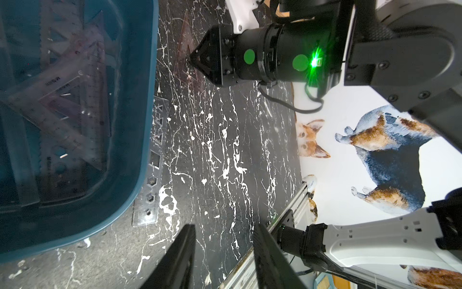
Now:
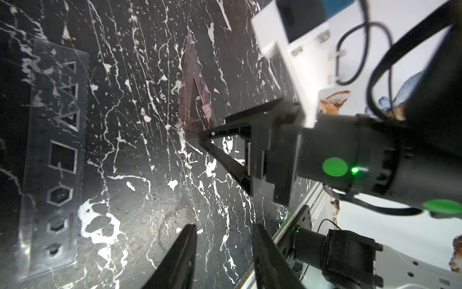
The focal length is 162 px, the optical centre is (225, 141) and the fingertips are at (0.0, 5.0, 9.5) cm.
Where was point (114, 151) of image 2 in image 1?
[176, 157]
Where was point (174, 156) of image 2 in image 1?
[205, 163]
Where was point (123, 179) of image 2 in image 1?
[179, 175]
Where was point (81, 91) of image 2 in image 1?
[164, 122]
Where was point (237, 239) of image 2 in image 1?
[240, 227]
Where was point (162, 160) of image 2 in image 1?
[199, 165]
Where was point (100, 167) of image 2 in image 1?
[169, 167]
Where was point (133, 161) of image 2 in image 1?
[185, 164]
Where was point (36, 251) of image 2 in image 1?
[141, 211]
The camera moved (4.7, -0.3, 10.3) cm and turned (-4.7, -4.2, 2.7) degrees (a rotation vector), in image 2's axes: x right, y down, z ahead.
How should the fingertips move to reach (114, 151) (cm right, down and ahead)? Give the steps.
Same point in image 1: (176, 157)
Lens distortion: small
Corrected for the turn = (176, 157) rotated by (4.7, 4.2, -2.7) degrees = (189, 145)
Disparity in x = 189 - 114 = 75 px
Pixels from centre = 189 - 225 = -36 px
Depth = (focal length * move right - pixels from centre * move ahead) / disparity = (162 * 4.7 - (-36) * 10.3) / 75 = (761.4 - (-370.8)) / 75 = 1132.2 / 75 = 15.1 cm
Right of the camera = (x - centre x) * depth / focal length = (114 - 225) * 15.1 / 162 = -10.3 cm
Down from the camera = (y - centre y) * depth / focal length = (151 - 141) * 15.1 / 162 = 0.9 cm
From the fingertips = (right, down, depth) - fingertips = (-10.3, 0.9, 15.1) - (0.0, 5.0, 9.5) = (-10.3, -4.1, 5.6) cm
Between the fingers? no
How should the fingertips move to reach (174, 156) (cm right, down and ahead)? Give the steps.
Same point in image 1: (205, 163)
Lens distortion: small
Corrected for the turn = (205, 163) rotated by (4.7, 4.2, -2.7) degrees = (218, 150)
Disparity in x = 218 - 174 = 44 px
Pixels from centre = 218 - 225 = -7 px
Depth = (focal length * move right - pixels from centre * move ahead) / disparity = (162 * 4.7 - (-7) * 10.3) / 44 = (761.4 - (-72.1)) / 44 = 833.5 / 44 = 18.9 cm
Right of the camera = (x - centre x) * depth / focal length = (174 - 225) * 18.9 / 162 = -6.0 cm
Down from the camera = (y - centre y) * depth / focal length = (156 - 141) * 18.9 / 162 = 1.8 cm
From the fingertips = (right, down, depth) - fingertips = (-6.0, 1.8, 18.9) - (0.0, 5.0, 9.5) = (-6.0, -3.2, 9.4) cm
Between the fingers? no
